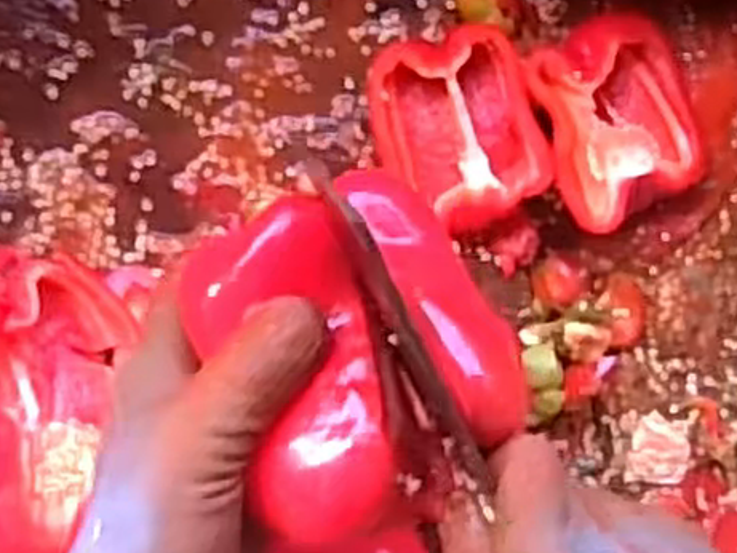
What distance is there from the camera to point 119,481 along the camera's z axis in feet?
1.15

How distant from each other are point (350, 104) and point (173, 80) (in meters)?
0.08

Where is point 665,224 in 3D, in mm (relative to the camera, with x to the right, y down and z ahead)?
(149, -26, 569)

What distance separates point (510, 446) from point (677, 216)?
0.839 ft

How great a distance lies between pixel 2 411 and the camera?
0.42 m

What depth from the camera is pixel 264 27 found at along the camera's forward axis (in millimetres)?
542

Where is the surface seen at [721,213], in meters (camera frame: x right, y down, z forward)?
(0.179, -0.032, 0.572)

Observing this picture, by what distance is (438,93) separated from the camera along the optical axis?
532 millimetres

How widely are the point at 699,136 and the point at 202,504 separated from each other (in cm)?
33.4

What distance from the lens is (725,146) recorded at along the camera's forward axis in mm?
569

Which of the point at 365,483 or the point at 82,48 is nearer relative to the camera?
the point at 365,483

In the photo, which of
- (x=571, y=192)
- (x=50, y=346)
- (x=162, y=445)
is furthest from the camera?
(x=571, y=192)

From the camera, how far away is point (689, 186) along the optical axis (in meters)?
0.55

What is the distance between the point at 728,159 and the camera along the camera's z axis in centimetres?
57.0

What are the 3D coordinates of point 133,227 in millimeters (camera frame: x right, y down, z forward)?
(-106, -22, 538)

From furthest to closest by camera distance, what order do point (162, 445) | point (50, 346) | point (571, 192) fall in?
point (571, 192)
point (50, 346)
point (162, 445)

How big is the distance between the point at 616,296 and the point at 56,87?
0.28 m

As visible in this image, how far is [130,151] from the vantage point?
537 millimetres

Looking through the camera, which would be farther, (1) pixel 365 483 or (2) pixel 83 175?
(2) pixel 83 175

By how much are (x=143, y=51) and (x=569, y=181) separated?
203 mm

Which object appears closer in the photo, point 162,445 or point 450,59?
point 162,445

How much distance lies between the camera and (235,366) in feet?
1.13

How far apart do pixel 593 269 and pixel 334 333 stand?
0.23 metres
